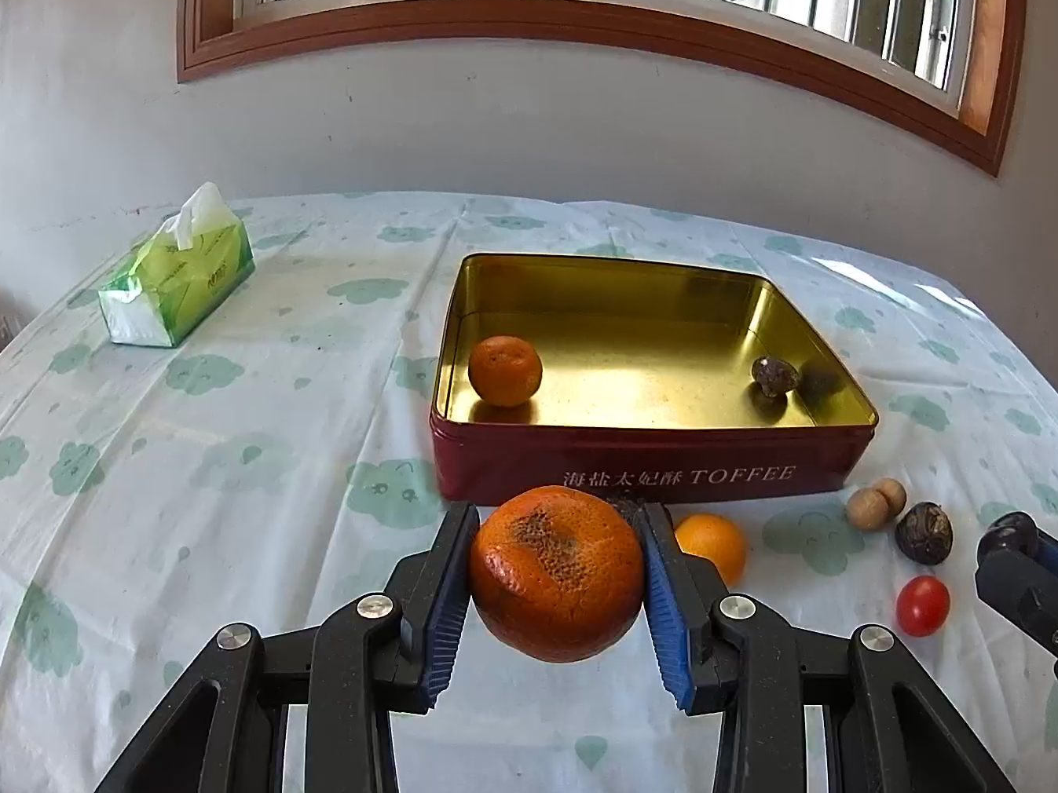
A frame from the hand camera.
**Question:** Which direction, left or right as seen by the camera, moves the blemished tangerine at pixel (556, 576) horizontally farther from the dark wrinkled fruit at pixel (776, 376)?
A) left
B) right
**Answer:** A)

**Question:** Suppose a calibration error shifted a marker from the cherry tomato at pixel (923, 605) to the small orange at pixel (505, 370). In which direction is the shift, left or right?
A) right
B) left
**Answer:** B)

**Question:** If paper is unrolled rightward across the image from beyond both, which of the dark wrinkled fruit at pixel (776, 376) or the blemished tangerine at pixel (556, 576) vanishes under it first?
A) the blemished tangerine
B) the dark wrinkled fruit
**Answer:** A)

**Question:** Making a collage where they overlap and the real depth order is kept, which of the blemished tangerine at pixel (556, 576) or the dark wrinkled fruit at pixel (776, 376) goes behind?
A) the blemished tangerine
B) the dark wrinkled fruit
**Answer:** B)

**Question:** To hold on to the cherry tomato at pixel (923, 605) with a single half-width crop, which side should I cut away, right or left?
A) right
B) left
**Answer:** B)

